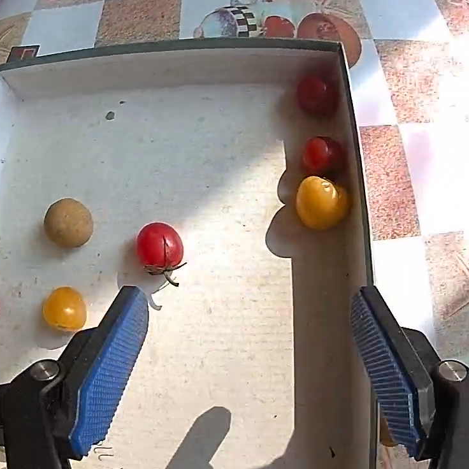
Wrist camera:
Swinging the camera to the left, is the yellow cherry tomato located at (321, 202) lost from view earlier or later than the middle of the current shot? Earlier
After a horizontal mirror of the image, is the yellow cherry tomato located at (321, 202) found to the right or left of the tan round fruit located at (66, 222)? Left
